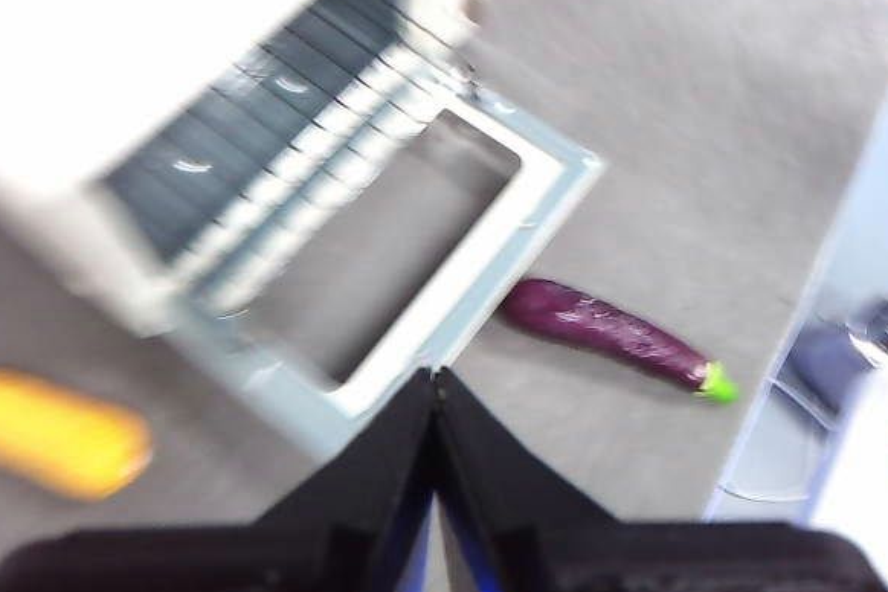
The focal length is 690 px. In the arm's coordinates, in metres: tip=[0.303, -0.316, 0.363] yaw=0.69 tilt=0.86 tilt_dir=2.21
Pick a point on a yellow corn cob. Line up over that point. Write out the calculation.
Yellow corn cob: pixel (74, 443)
Spot straight below the gripper: (404, 567)
Gap right in the picture: about -0.194 m
Gap up in the picture: about 0.063 m
Picture right, in the arm's axes = (cos(yaw), sin(yaw)) = (cos(0.69), sin(0.69)) = (0.771, 0.637)
Picture up, in the arm's axes = (-sin(yaw), cos(yaw)) = (-0.637, 0.771)
Move = gap right * picture right + gap up * picture up = -0.194 * (0.771, 0.637) + 0.063 * (-0.637, 0.771) = (-0.190, -0.075) m
Target = tip + move = (0.303, -0.316) + (-0.190, -0.075) = (0.113, -0.391) m
Distance to move = sqrt((-0.190)^2 + (-0.075)^2) = 0.204 m
Lined up already (within 0.02 m)? 0.204 >= 0.02, so no
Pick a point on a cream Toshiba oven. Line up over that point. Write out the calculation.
Cream Toshiba oven: pixel (232, 125)
Spot straight below the gripper: (404, 567)
Gap right in the picture: about -0.134 m
Gap up in the picture: about 0.297 m
Picture right, in the arm's axes = (cos(yaw), sin(yaw)) = (cos(0.69), sin(0.69)) = (0.771, 0.637)
Picture up, in the arm's axes = (-sin(yaw), cos(yaw)) = (-0.637, 0.771)
Move = gap right * picture right + gap up * picture up = -0.134 * (0.771, 0.637) + 0.297 * (-0.637, 0.771) = (-0.293, 0.144) m
Target = tip + move = (0.303, -0.316) + (-0.293, 0.144) = (0.010, -0.172) m
Distance to move = sqrt((-0.293)^2 + 0.144^2) = 0.326 m
Lined up already (within 0.02 m)? 0.326 >= 0.02, so no
